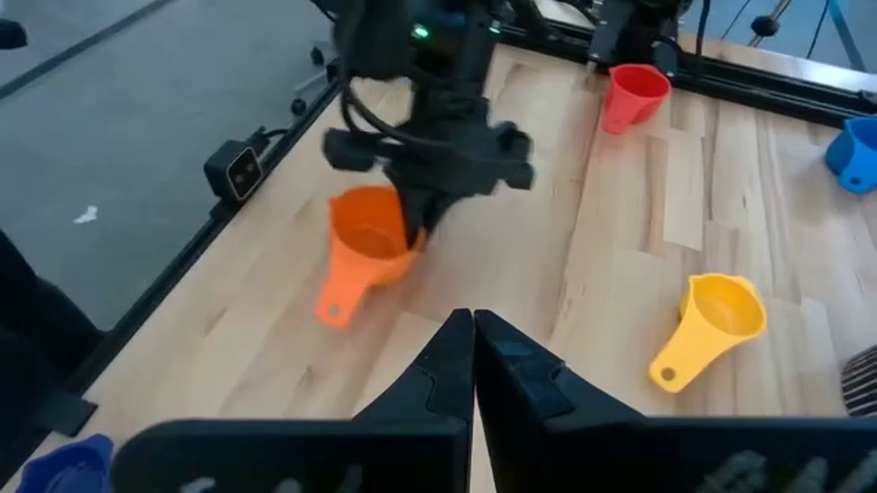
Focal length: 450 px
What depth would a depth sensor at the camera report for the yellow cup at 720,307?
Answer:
around 0.415 m
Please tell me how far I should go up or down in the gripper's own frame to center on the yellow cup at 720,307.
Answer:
0.141 m down
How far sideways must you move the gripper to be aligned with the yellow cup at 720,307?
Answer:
0.257 m to the right
